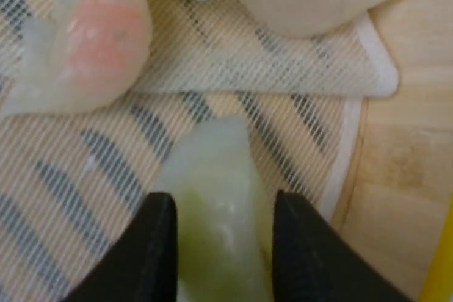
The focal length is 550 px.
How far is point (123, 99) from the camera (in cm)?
14.3
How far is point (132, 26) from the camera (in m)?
0.13
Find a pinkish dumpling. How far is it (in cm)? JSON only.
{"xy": [95, 39], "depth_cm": 13.2}
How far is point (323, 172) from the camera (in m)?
0.16
